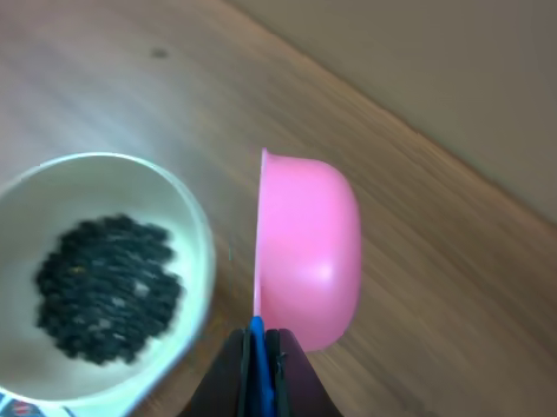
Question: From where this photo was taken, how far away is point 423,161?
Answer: around 40.7 cm

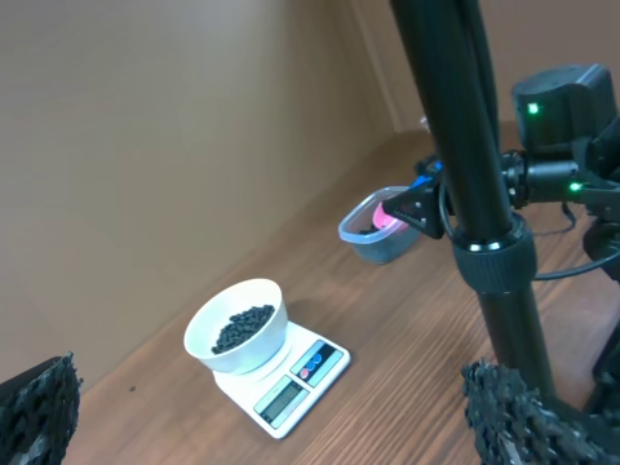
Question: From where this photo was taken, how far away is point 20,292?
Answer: around 72.8 cm

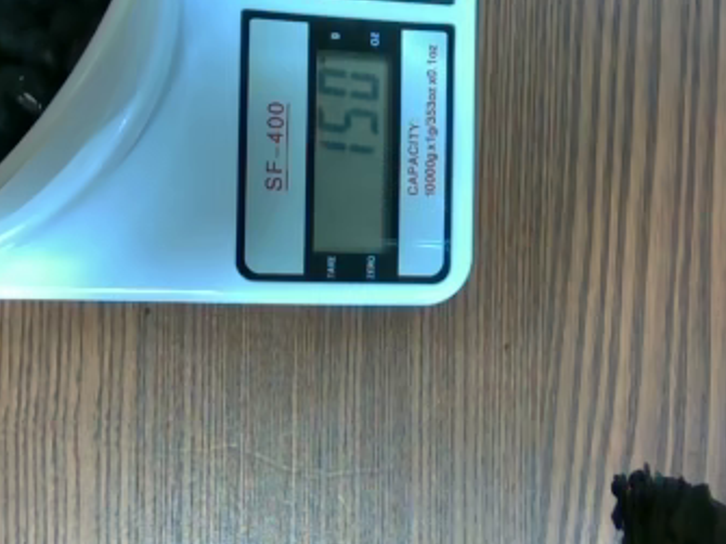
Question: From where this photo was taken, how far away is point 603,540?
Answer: around 20.9 cm

